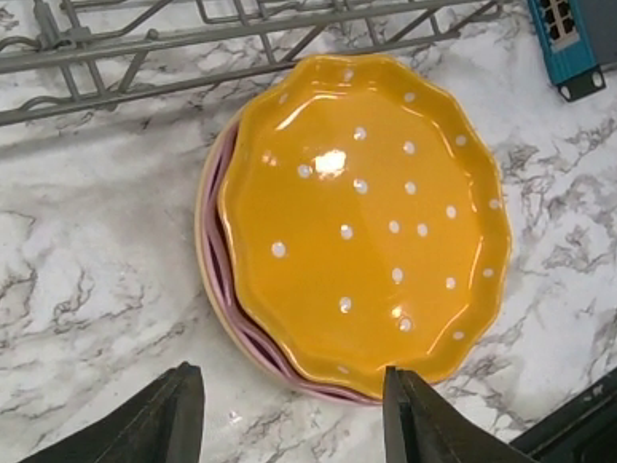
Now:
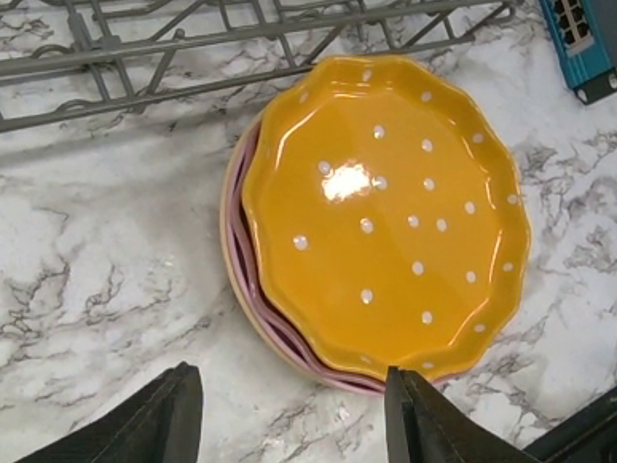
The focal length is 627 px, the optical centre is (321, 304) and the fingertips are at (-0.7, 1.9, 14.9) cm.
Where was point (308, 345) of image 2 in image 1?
[284, 356]
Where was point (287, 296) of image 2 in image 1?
[264, 305]
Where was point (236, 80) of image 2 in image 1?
[213, 78]
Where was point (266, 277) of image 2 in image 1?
[242, 286]
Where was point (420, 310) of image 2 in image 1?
[398, 317]
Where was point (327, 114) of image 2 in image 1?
[307, 116]
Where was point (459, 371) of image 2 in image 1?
[438, 378]
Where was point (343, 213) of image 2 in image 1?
[322, 218]
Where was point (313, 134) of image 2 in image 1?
[292, 137]
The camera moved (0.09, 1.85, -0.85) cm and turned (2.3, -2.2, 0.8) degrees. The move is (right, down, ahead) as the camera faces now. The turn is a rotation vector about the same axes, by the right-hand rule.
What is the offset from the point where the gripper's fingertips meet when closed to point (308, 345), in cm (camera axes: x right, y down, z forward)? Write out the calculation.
In image 1: (284, 356)
Lens distortion: small
With the camera's turn undone = (284, 356) rotated by (-2.3, 2.2, -0.8) degrees = (309, 382)
Shift in y = 382 - 345 = 37 px
Pixels from centre = 382 - 304 = 78 px
Depth = (focal length * move down - pixels from centre * move ahead) / shift = (627 * 1.85 - 78 * (-0.85)) / 37 = (1159.95 - (-66.3)) / 37 = 1226.25 / 37 = 33.1 cm
Right of the camera = (x - centre x) * depth / focal length = (308 - 321) * 33.1 / 627 = -0.7 cm
Down from the camera = (y - centre y) * depth / focal length = (345 - 304) * 33.1 / 627 = 2.2 cm
Offset = (right, down, depth) - fingertips = (-0.7, 2.2, 33.1) - (-0.7, 1.9, 14.9) = (0.0, 0.3, 18.2) cm
Between the fingers? no
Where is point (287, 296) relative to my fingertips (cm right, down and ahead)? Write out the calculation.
In image 1: (264, 305)
Lens distortion: small
With the camera's turn undone = (264, 305) rotated by (-2.3, 2.2, -0.8) degrees = (288, 331)
Shift in y = 331 - 296 = 35 px
Pixels from centre = 331 - 304 = 27 px
Depth = (focal length * move down - pixels from centre * move ahead) / shift = (627 * 1.85 - 27 * (-0.85)) / 35 = (1159.95 - (-22.95)) / 35 = 1182.9 / 35 = 33.8 cm
Right of the camera = (x - centre x) * depth / focal length = (287 - 321) * 33.8 / 627 = -1.8 cm
Down from the camera = (y - centre y) * depth / focal length = (296 - 304) * 33.8 / 627 = -0.4 cm
Offset = (right, down, depth) - fingertips = (-1.8, -0.4, 33.8) - (-0.7, 1.9, 14.9) = (-1.1, -2.3, 18.9) cm
Between the fingers? no
